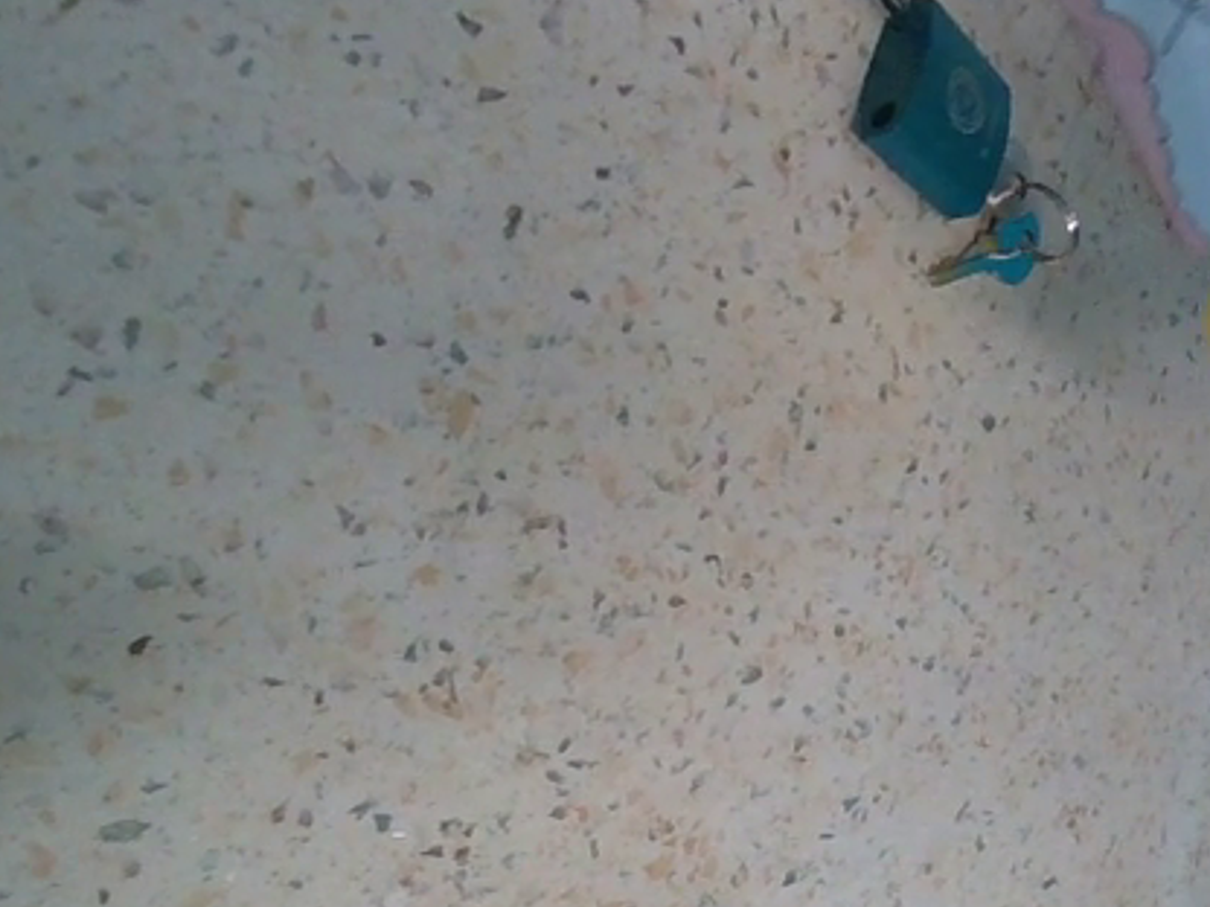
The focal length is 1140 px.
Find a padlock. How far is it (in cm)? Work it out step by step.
Position in the image: (935, 106)
Edge pixels: (859, 98), (951, 17)
Size in the image = √((951 − 859)² + (98 − 17)²) = 123 px
Real size ≈ 1.9 cm
Distance = focal length × real size / size in the image = 1140 × 1.9 / 123 = 17.6 cm
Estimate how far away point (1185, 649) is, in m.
0.286
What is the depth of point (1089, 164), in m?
0.220
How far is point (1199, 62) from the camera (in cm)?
19.9
